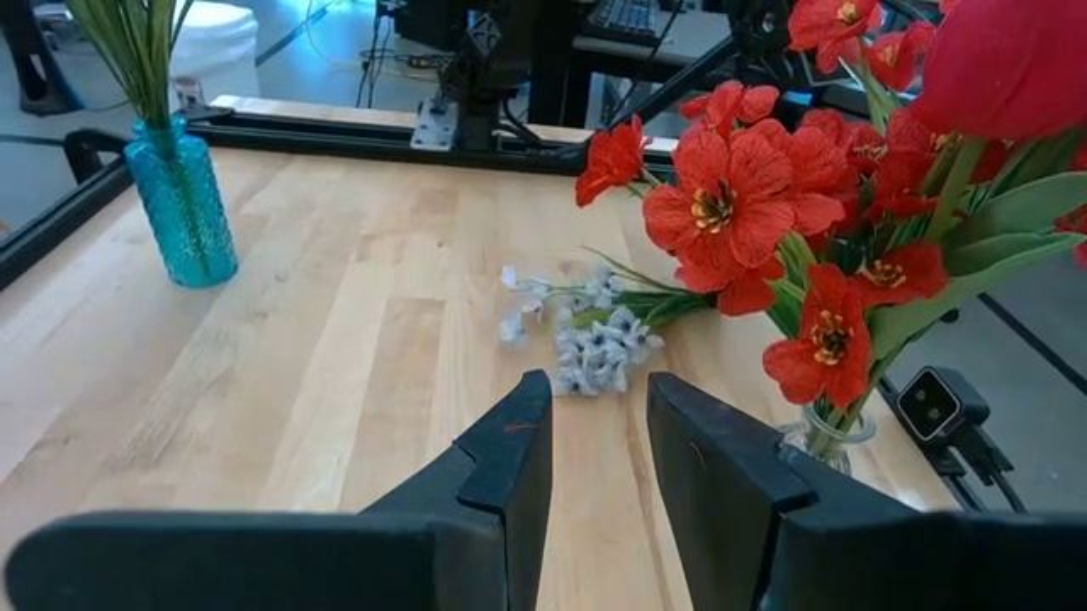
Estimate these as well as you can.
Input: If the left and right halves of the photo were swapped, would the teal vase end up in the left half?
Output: no
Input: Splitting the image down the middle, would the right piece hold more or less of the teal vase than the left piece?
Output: less
